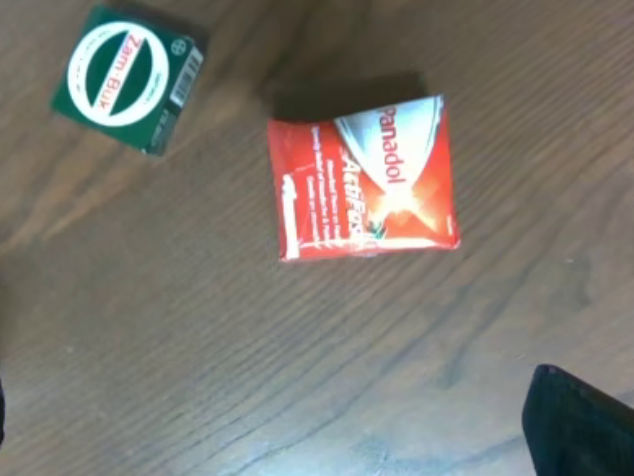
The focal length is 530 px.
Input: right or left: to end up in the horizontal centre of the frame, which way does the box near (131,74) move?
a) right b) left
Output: a
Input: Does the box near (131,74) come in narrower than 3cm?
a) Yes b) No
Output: b
